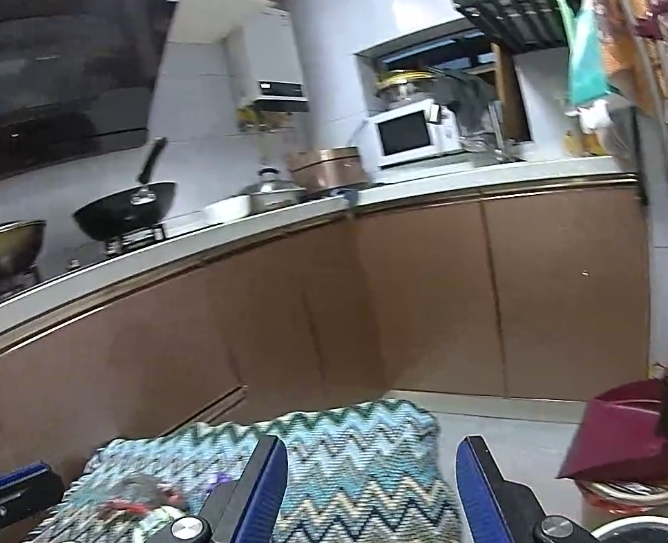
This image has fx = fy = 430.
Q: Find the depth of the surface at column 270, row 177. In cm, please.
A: 167.7 cm.
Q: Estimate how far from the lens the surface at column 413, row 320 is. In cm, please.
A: 138.0 cm.
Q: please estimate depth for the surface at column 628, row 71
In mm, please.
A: 609 mm.
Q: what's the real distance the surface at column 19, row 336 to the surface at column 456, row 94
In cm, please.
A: 146.0 cm.
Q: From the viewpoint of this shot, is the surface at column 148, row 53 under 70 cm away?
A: No.
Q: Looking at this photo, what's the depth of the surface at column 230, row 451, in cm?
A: 61.0 cm.
